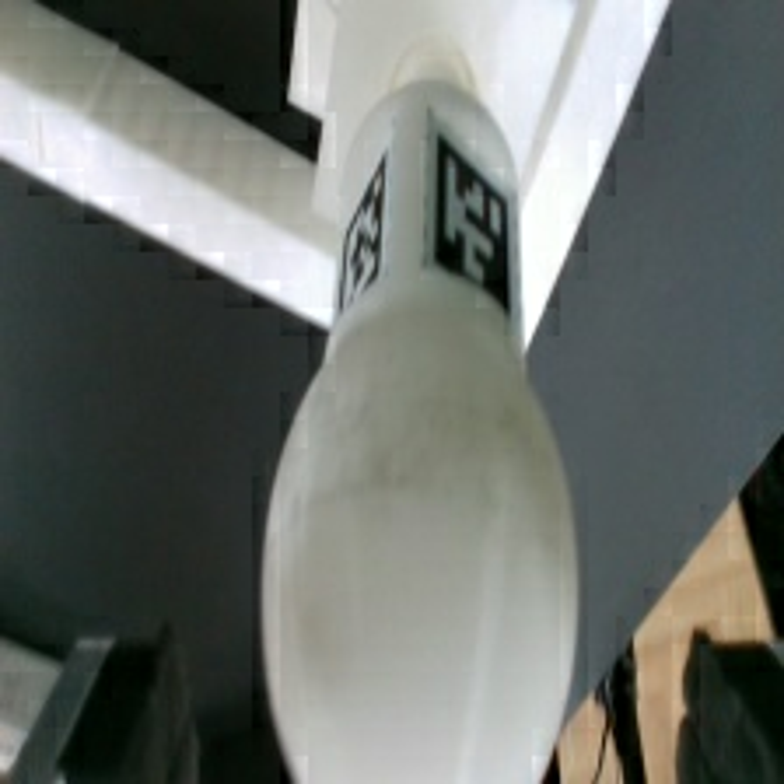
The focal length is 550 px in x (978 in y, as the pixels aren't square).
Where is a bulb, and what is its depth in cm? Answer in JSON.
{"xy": [414, 526], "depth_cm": 8.3}
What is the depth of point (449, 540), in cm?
8.3
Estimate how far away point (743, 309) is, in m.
0.248
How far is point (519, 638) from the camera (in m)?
0.087
